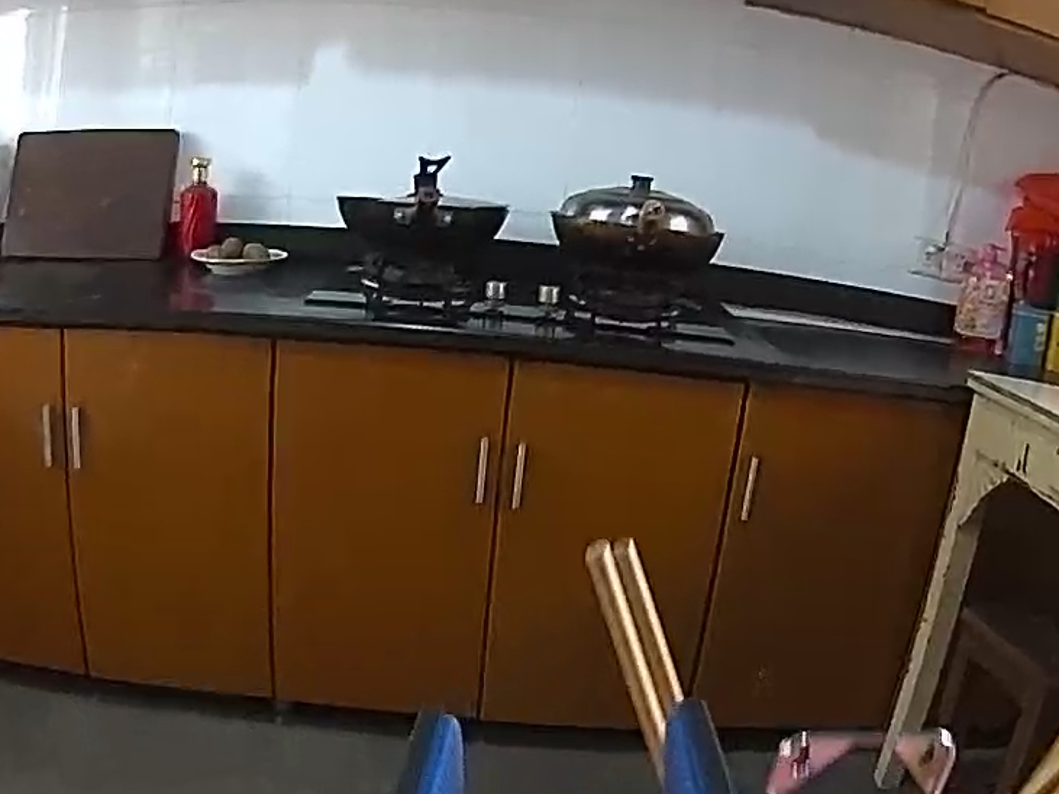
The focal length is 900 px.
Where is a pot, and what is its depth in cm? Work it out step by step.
Location: (628, 228)
Edges: (554, 216), (714, 227)
Span in the image = √((714 - 554)² + (227 - 216)²) = 160 px
True span ≈ 28.3 cm
Depth = focal length × true span / span in the image = 900 × 28.3 / 160 = 159.2 cm
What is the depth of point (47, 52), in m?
1.584
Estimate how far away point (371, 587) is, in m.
1.472
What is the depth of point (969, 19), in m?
1.435
